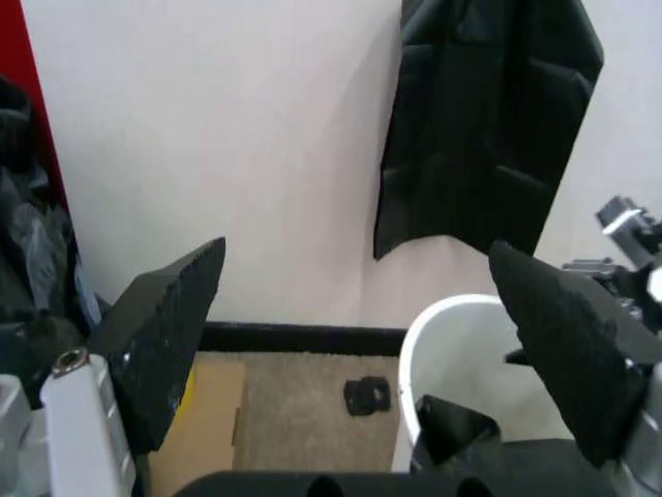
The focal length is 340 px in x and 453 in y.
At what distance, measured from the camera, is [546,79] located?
0.44 m

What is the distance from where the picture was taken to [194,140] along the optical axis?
0.47 meters

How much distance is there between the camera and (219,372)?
0.54m

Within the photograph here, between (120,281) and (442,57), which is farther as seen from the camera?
(120,281)

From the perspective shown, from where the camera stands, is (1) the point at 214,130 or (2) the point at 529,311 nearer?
(2) the point at 529,311

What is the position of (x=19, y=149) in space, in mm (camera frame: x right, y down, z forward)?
(-490, -121, 516)

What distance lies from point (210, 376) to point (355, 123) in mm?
372

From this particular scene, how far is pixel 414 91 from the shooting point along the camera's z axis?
1.387ft

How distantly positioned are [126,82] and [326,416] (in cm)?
48.6

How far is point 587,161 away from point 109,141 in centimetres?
72.8

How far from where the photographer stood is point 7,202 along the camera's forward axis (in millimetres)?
370

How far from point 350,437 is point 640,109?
596 millimetres

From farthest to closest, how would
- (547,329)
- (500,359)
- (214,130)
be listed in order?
(214,130), (500,359), (547,329)

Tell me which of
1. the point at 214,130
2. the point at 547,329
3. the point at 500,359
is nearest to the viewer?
the point at 547,329

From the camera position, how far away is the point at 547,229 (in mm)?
574

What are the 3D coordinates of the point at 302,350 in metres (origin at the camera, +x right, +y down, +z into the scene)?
(-0.056, 0.146, 0.664)

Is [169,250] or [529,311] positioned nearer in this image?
[529,311]

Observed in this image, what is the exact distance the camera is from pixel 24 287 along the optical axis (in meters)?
0.35

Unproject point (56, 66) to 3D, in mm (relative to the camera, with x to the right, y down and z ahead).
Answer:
(-357, -181, 427)

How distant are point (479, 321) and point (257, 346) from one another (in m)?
0.42

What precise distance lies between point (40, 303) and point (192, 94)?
0.26m

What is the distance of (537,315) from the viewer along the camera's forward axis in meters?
0.10

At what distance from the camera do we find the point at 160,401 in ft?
0.27
